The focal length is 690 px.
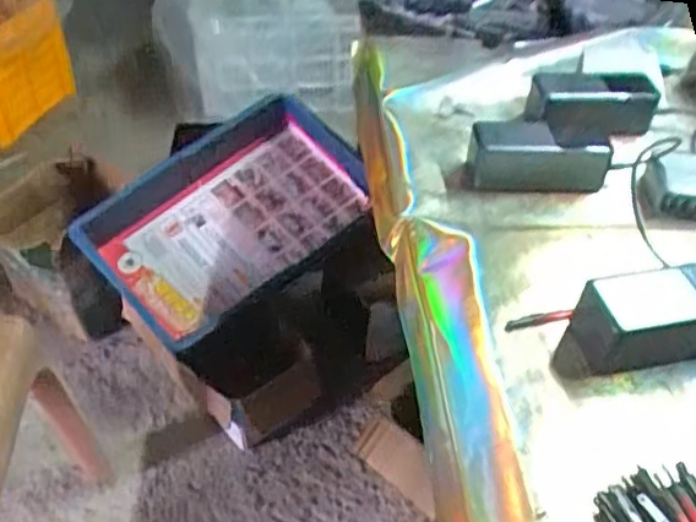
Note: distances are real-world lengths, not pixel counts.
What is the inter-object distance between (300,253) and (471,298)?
559 mm

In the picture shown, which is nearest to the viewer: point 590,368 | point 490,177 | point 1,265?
point 590,368

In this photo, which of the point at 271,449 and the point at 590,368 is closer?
the point at 590,368

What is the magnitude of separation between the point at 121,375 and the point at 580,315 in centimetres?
84.8

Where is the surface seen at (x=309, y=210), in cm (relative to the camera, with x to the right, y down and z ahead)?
(-6.3, -8.3, 112.4)

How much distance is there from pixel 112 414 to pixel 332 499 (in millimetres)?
375

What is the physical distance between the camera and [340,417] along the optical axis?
3.453ft

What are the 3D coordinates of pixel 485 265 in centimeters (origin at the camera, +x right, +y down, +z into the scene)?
(11.3, 0.4, 56.4)

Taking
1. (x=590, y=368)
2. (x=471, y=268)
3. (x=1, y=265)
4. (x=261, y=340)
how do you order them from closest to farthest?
(x=590, y=368), (x=471, y=268), (x=261, y=340), (x=1, y=265)

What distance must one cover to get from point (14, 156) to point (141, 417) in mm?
624

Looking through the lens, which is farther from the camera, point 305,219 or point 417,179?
point 305,219

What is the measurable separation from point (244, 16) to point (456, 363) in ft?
3.07

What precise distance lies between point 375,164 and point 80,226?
20.53 inches

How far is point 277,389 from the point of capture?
987 mm

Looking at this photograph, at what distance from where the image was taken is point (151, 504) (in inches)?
38.28

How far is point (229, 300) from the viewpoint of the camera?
1001 millimetres

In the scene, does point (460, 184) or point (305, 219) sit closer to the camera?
point (460, 184)

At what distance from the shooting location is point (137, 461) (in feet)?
3.32

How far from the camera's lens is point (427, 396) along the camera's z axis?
526 mm

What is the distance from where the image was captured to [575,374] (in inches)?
19.16

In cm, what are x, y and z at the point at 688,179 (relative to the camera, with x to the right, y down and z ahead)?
(31.6, -7.6, 63.7)

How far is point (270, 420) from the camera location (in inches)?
39.21

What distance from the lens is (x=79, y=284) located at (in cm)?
103.6
